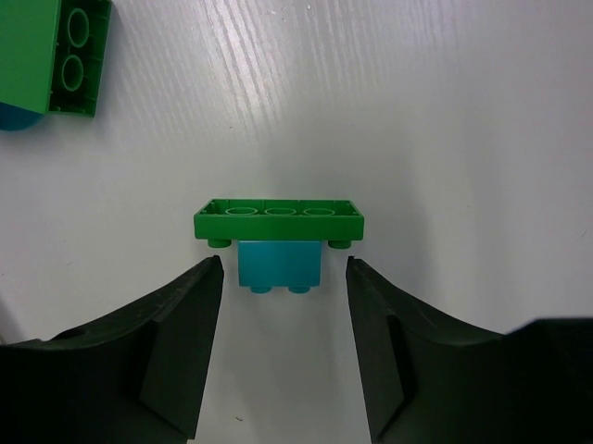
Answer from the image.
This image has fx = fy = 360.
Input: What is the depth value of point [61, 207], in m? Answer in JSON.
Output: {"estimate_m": 0.16}
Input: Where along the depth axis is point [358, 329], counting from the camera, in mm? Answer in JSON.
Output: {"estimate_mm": 126}
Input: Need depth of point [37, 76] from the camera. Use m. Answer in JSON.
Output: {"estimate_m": 0.12}
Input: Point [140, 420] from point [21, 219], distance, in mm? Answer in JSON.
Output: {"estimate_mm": 136}
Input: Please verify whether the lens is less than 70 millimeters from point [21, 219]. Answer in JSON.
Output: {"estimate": false}
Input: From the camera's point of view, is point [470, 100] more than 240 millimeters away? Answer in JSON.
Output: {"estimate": false}
